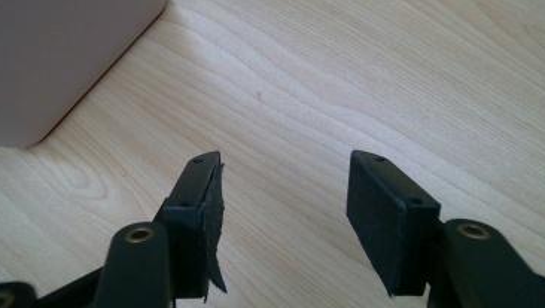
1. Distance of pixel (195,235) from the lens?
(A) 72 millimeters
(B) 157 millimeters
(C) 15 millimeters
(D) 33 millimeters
(A)
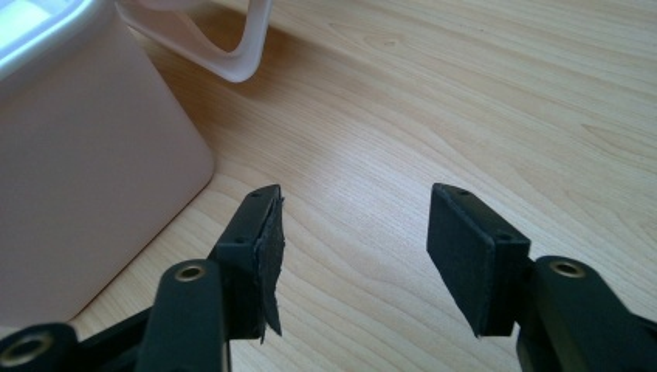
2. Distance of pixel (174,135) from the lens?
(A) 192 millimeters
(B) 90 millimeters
(A)
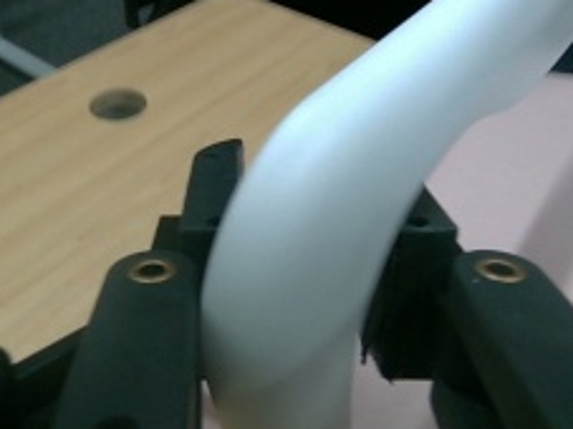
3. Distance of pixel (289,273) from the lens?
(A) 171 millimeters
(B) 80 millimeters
(B)
